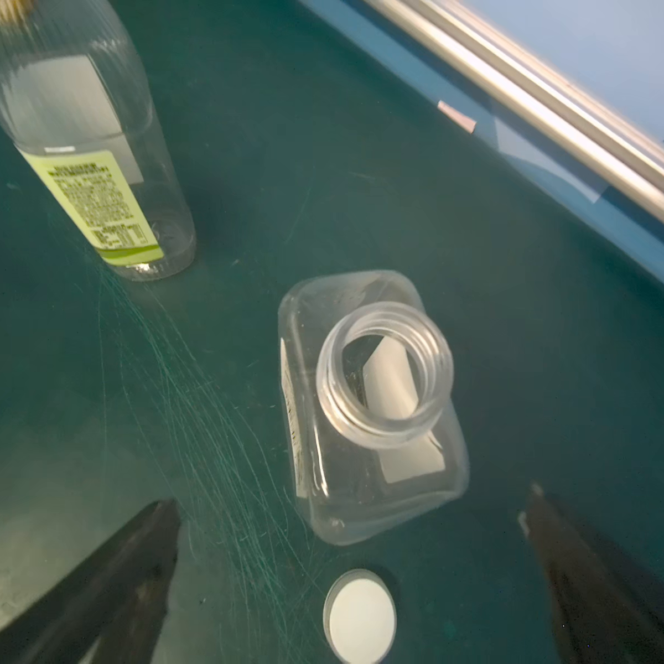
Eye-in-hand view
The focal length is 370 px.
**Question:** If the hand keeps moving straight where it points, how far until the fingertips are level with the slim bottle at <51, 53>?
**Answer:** Roughly 10.2 centimetres

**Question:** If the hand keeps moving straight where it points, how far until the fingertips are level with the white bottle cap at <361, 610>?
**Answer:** Roughly 5.5 centimetres

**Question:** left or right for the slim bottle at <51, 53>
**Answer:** Left

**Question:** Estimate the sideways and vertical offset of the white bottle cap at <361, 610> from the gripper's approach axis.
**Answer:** 0.1 centimetres right, 14.4 centimetres down

